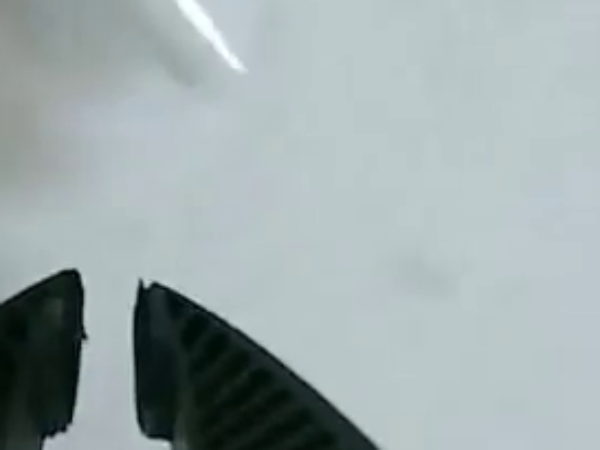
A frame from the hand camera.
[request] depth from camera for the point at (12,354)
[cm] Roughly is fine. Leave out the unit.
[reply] 12
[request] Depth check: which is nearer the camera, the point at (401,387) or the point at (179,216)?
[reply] point at (179,216)
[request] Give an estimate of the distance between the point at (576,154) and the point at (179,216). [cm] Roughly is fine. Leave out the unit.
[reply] 7
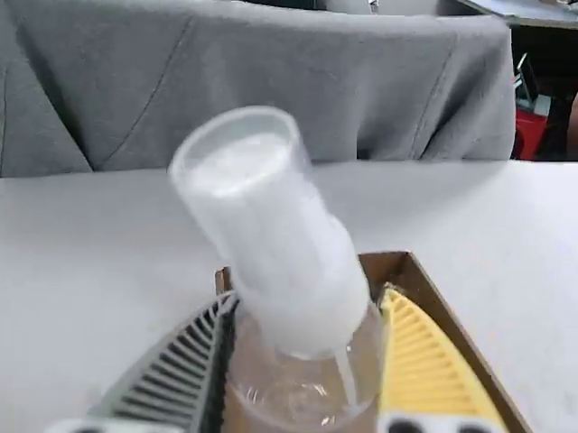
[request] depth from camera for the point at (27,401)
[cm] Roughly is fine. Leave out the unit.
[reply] 26
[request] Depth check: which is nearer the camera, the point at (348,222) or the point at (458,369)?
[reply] point at (458,369)
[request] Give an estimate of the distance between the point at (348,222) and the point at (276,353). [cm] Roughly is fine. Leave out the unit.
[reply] 32
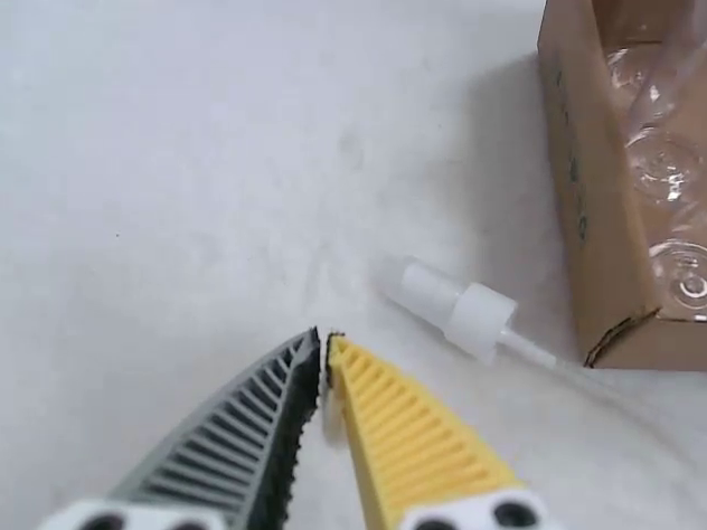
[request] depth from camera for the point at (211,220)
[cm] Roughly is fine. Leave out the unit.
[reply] 21
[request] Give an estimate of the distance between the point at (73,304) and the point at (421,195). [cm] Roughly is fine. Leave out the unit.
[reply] 15
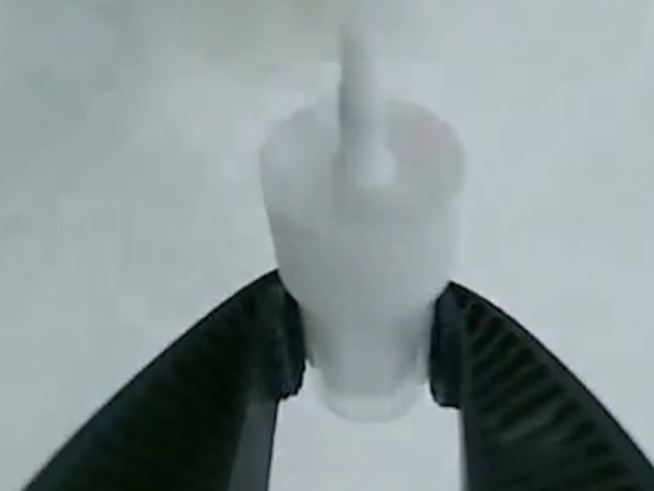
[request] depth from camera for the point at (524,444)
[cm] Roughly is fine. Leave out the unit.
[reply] 10
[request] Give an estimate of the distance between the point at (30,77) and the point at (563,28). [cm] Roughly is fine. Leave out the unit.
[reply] 11
